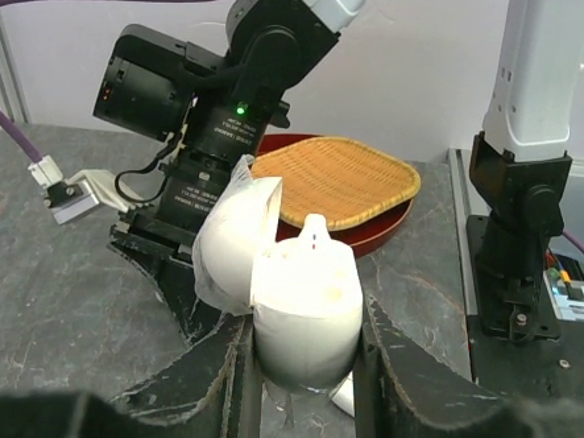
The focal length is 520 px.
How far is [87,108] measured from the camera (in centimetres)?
88.4

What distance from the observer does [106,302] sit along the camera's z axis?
499 mm

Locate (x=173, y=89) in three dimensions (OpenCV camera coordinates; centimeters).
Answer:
(-8.0, -8.7, 35.5)

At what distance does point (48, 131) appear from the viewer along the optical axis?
84.4 cm

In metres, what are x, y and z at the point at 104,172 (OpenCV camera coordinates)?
(-0.146, -0.036, 0.413)

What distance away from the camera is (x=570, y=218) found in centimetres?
63.1

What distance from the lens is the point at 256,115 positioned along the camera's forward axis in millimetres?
371

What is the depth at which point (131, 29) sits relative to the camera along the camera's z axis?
1.136 ft

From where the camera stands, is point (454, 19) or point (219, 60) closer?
point (219, 60)

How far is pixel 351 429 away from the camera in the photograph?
37.9cm

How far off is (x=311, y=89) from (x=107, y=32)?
32.4 centimetres

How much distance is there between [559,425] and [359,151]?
0.702 m

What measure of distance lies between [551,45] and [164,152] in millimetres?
298

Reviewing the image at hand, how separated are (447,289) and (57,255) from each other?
412mm

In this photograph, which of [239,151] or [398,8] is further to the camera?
[398,8]

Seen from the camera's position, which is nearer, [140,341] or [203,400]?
[203,400]

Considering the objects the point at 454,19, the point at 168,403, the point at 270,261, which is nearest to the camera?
the point at 168,403

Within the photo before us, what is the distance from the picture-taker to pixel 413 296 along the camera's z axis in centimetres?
50.8

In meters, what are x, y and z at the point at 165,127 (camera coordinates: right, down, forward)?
(-0.087, -0.063, 0.362)

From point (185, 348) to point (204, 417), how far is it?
0.402m

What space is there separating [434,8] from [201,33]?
13.29 inches

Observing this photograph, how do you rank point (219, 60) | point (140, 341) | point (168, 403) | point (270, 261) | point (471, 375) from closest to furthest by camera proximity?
point (168, 403) → point (270, 261) → point (219, 60) → point (471, 375) → point (140, 341)

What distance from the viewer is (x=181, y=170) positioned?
37.4 centimetres
